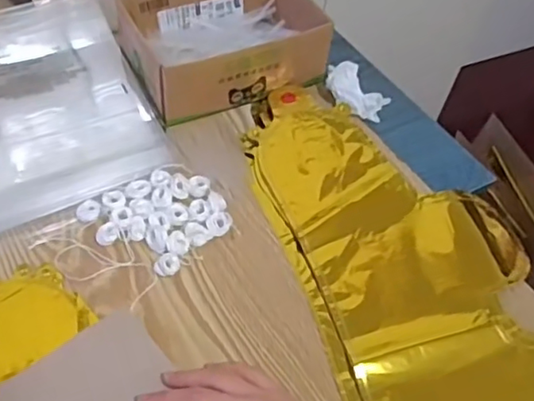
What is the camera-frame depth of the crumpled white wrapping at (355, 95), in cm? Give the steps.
Edge pixels: (329, 66), (379, 121)
True size parallel to the image plane ≈ 7.7 cm
Apparent size = √((379 − 329)² + (121 − 66)²) = 74 px
Focal length ≈ 600 px
Depth = focal length × true size / apparent size = 600 × 7.7 / 74 = 62.4 cm
